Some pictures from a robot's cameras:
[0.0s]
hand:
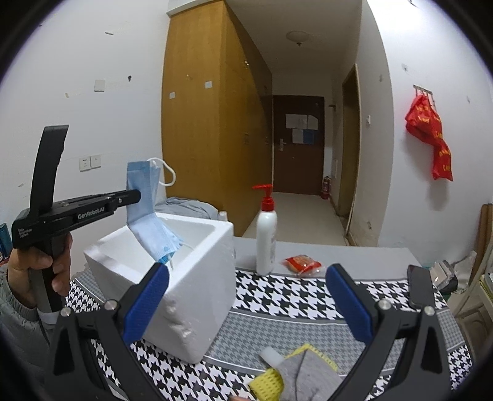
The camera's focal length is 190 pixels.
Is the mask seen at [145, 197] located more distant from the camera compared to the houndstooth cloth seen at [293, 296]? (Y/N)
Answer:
N
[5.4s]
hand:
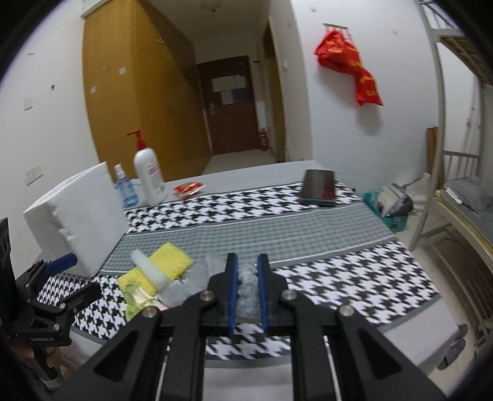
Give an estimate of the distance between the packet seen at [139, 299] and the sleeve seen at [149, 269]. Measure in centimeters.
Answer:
6.7
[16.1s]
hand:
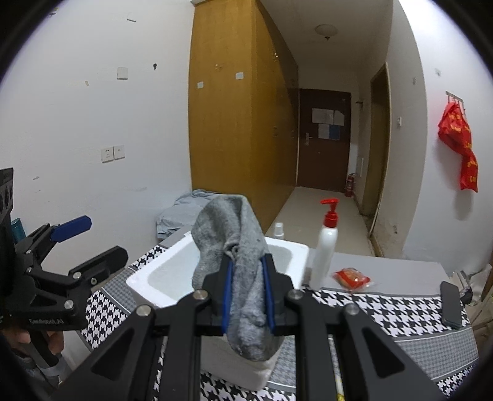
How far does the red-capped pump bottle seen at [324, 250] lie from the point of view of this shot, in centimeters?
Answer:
33.1
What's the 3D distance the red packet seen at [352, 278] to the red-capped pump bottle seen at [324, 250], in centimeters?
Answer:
12.6
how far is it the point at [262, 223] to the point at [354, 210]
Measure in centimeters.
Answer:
173.1
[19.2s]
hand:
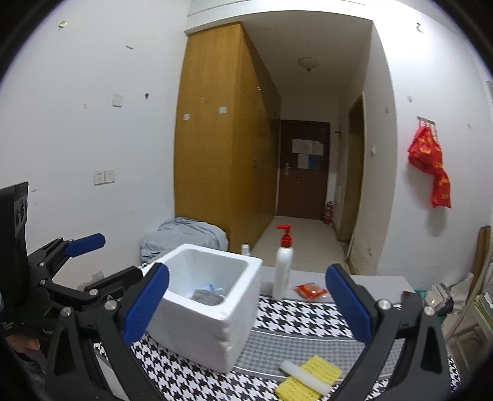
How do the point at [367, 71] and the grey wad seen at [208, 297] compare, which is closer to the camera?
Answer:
grey wad seen at [208, 297]
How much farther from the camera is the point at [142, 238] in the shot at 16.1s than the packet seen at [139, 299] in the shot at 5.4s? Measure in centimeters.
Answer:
105.1
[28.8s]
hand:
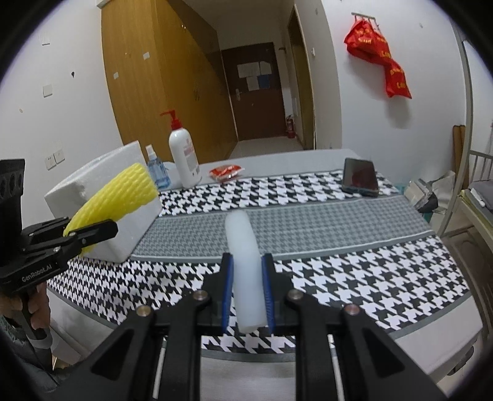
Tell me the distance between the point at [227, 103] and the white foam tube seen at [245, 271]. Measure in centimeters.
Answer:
367.5
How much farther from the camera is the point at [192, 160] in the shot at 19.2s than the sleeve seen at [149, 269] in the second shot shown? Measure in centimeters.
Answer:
134.4
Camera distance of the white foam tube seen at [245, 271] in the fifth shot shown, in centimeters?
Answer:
11.7
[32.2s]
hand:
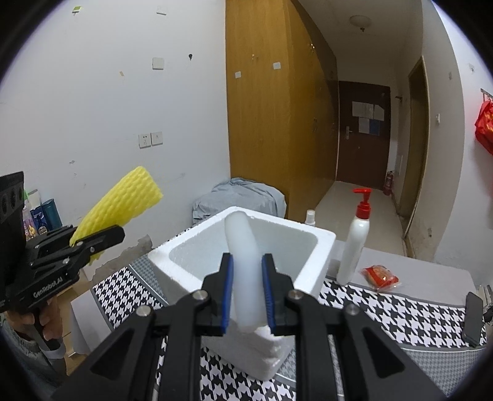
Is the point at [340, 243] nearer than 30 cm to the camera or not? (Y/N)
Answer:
N
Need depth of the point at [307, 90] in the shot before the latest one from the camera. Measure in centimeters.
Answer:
215.9
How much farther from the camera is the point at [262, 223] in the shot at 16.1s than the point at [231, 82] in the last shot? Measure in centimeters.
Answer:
58.8
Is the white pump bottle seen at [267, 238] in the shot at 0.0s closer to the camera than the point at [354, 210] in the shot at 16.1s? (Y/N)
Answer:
Y
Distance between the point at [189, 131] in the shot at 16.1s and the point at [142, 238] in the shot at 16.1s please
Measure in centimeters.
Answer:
97.5
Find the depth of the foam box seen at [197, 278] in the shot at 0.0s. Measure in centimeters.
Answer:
19.7
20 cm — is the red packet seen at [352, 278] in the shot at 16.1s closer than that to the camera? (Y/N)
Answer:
N
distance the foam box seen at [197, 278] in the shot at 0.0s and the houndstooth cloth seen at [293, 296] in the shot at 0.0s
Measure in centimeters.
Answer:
22.9
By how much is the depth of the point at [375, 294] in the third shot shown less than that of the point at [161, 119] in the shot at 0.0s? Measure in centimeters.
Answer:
111.4
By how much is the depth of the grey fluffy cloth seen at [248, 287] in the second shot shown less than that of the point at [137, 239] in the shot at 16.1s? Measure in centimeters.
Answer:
106.6
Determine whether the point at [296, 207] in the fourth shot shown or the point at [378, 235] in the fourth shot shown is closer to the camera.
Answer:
point at [378, 235] in the fourth shot shown
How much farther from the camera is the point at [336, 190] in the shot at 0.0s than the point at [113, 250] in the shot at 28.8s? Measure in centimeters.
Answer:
263.3
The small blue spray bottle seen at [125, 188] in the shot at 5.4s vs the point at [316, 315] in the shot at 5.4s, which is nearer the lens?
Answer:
point at [316, 315] in the shot at 5.4s
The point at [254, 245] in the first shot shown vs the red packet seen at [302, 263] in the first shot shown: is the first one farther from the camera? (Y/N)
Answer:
Y
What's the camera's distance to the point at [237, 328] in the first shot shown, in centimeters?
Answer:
27.3
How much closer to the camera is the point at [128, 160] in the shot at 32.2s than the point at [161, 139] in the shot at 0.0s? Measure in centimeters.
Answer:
57.2
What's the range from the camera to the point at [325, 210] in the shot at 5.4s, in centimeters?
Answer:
32.7
